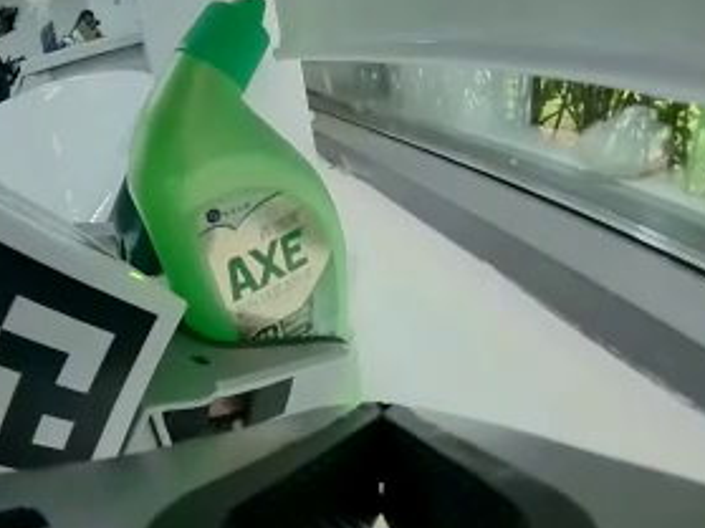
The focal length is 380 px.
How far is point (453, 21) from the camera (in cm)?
17.1
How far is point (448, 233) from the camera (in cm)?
39.3
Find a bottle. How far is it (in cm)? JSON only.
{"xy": [238, 213], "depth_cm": 15.1}
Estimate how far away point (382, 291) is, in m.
0.338
